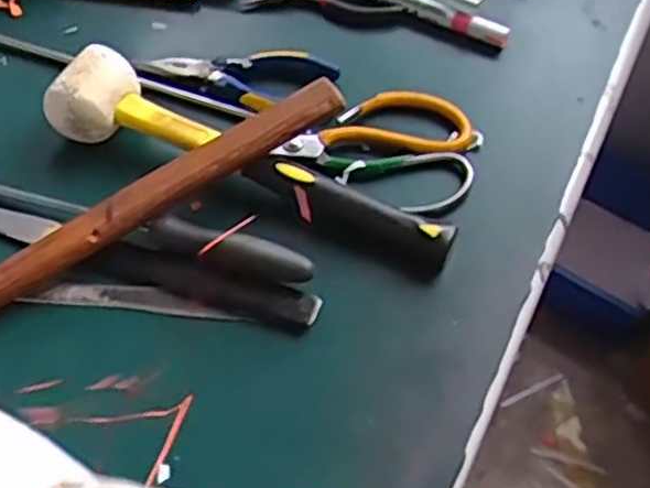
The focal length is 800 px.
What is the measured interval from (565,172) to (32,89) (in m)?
0.382

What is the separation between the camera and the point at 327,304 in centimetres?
47.1

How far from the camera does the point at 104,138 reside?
537 millimetres

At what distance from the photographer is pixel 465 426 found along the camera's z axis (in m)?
0.433

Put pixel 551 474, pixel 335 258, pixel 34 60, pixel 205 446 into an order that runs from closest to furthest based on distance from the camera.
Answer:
pixel 205 446, pixel 335 258, pixel 34 60, pixel 551 474

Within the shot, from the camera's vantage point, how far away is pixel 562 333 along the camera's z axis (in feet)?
4.313

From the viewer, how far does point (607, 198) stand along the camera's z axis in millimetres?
1440

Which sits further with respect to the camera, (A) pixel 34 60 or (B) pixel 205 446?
(A) pixel 34 60

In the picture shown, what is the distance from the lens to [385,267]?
0.488 m

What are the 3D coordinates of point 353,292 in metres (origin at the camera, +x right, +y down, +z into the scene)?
(0.017, 0.029, 0.475)

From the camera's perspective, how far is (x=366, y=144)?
53.8cm

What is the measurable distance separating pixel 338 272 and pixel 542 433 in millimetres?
882

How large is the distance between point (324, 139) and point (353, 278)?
10.9cm

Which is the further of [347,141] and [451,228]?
[347,141]

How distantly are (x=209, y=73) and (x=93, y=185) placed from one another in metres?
0.118

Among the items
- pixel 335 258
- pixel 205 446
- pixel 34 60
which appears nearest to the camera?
pixel 205 446

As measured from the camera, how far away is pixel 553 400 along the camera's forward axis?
49.97 inches

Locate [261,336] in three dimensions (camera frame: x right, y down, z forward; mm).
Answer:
(-37, 54, 468)

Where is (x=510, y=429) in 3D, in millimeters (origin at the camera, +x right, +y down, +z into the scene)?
(284, 283, 1246)

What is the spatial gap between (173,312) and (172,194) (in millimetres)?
71

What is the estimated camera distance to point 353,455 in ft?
1.418

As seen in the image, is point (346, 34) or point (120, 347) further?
point (346, 34)

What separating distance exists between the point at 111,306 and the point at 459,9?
1.081 ft
